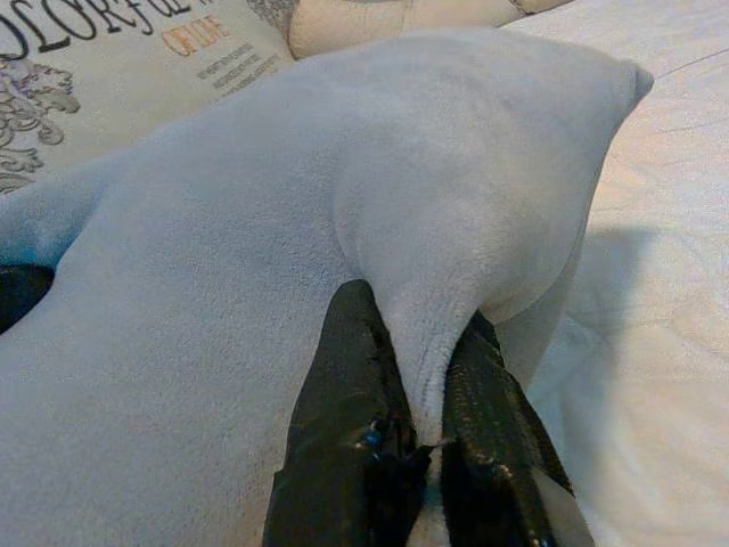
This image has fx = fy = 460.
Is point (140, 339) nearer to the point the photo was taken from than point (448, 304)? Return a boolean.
False

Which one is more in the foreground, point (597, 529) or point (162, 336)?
Point (162, 336)

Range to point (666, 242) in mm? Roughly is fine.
295 mm

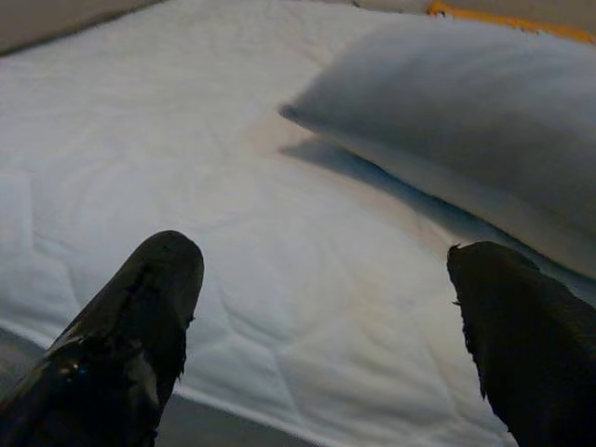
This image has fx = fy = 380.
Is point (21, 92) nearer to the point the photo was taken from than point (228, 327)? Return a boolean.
False

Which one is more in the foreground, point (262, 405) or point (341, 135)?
Point (262, 405)

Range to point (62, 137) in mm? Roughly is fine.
418 mm

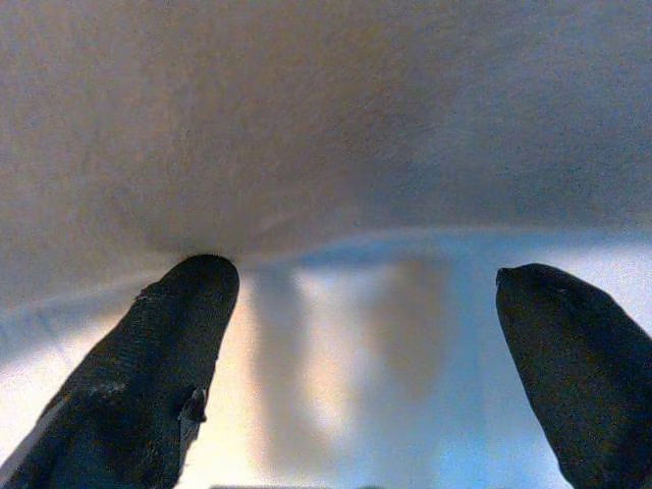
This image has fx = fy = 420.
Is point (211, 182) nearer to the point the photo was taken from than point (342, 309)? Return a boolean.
True

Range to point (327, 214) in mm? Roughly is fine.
86 mm

